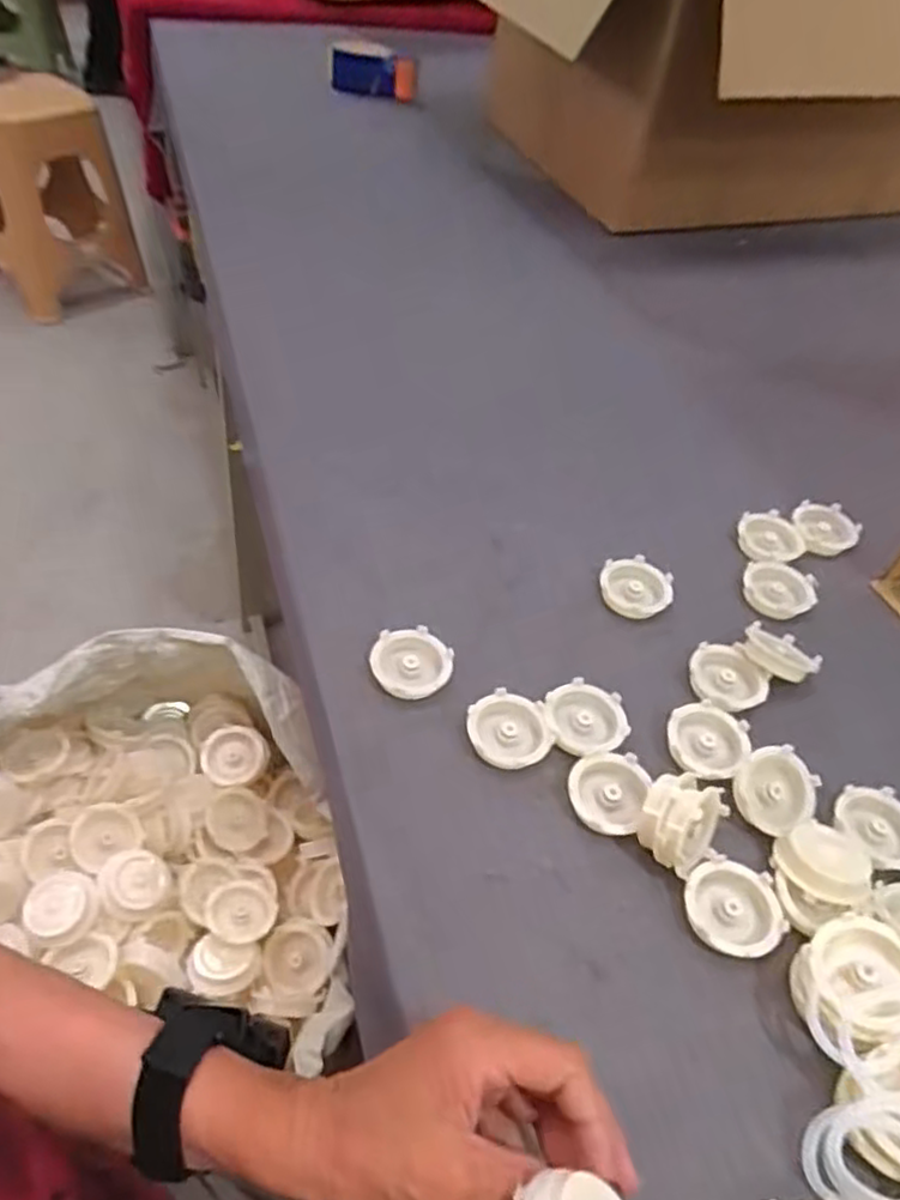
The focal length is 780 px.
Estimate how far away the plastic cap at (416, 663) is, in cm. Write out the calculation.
Edges: (367, 663), (453, 663)
Actual size ≈ 6.3 cm
Apparent size = 453 - 367 = 86 px
Distance from the camera = focal length × actual size / apparent size = 780 × 6.3 / 86 = 57.1 cm
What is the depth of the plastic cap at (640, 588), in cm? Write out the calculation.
Edges: (598, 588), (673, 588)
Actual size ≈ 6.2 cm
Apparent size = 673 - 598 = 75 px
Distance from the camera = focal length × actual size / apparent size = 780 × 6.2 / 75 = 64.5 cm
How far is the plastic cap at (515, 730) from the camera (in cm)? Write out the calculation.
Edges: (466, 730), (553, 730)
Actual size ≈ 6.1 cm
Apparent size = 553 - 466 = 87 px
Distance from the camera = focal length × actual size / apparent size = 780 × 6.1 / 87 = 54.7 cm
